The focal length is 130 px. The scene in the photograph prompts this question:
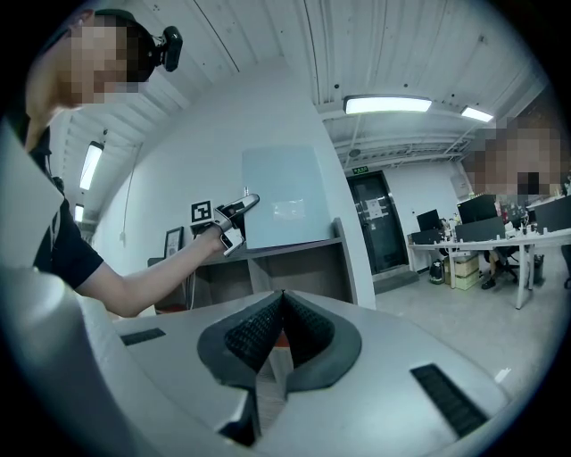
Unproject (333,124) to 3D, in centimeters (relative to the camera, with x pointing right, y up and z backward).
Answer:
(68.7, 145.5, -160.9)

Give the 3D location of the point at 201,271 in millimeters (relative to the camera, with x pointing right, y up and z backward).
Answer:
(-360, -198, -505)

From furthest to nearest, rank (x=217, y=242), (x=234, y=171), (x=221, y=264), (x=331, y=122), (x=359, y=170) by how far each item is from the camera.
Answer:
(x=359, y=170) → (x=331, y=122) → (x=234, y=171) → (x=221, y=264) → (x=217, y=242)

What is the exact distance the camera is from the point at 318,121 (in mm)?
524

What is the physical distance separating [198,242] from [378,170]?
150.90 inches

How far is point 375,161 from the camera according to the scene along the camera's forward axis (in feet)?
8.370

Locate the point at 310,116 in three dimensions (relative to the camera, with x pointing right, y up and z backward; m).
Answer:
(0.119, 0.527, -0.540)

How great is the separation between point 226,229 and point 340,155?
8.467 feet

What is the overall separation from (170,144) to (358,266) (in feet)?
4.968

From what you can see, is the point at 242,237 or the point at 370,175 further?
the point at 370,175

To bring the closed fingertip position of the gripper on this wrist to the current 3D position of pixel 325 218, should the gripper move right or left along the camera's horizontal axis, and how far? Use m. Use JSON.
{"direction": "right", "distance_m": 0.121}

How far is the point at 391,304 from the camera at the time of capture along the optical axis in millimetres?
1914

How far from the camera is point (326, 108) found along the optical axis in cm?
135.3

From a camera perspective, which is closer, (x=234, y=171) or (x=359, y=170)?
(x=234, y=171)

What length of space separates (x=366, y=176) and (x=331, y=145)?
126.55 inches

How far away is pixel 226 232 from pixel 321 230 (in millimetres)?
254

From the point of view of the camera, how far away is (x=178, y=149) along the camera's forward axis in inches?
29.96

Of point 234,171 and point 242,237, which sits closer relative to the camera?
point 242,237

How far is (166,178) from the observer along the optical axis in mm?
742

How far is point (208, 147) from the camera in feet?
2.190

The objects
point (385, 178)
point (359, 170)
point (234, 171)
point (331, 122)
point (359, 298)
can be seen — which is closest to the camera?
point (359, 298)

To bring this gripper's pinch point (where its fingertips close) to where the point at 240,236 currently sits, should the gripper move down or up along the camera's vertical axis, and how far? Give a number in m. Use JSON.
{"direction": "up", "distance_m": 0.026}

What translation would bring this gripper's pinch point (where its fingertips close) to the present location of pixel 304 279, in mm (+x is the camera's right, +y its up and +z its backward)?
(74, -135, -338)

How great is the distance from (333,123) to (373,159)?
164.6 cm

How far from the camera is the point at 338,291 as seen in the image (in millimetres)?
413

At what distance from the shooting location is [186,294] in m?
0.410

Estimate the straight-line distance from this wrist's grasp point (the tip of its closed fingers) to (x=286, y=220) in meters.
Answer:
0.269
